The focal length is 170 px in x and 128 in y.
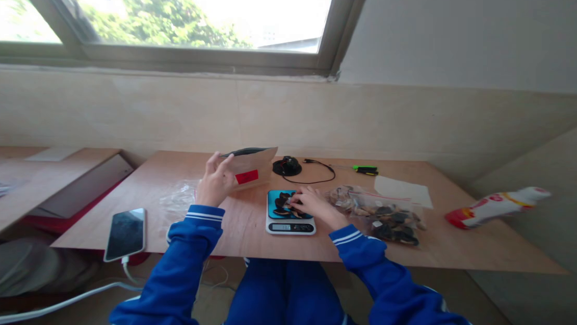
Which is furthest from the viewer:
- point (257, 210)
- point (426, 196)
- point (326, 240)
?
point (426, 196)

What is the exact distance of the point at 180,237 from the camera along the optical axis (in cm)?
24.2

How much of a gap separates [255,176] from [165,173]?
367 mm

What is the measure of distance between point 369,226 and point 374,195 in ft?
0.41

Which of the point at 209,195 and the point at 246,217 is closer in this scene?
the point at 209,195

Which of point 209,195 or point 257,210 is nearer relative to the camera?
point 209,195

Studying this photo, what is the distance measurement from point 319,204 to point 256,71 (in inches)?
20.72

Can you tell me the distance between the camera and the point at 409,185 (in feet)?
2.17

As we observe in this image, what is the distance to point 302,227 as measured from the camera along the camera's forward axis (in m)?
0.44

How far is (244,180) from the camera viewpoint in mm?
483

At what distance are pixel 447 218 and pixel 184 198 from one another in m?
0.80

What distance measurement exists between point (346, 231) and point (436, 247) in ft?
1.00

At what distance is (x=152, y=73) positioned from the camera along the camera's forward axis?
0.48 metres

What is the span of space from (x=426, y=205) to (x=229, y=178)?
2.051 ft

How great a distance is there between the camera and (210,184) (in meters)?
0.32

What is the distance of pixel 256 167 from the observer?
45.8 cm

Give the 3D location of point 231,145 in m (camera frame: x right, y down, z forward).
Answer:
(-0.247, -0.098, 0.704)

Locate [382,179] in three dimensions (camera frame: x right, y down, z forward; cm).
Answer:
(35.2, 8.9, 67.8)

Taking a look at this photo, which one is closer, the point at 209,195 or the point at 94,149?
the point at 209,195

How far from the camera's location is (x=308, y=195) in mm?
409

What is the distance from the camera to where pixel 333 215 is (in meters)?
0.35

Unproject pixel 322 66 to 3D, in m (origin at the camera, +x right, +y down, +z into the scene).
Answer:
(0.091, -0.359, 0.518)

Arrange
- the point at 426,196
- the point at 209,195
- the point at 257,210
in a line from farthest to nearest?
1. the point at 426,196
2. the point at 257,210
3. the point at 209,195
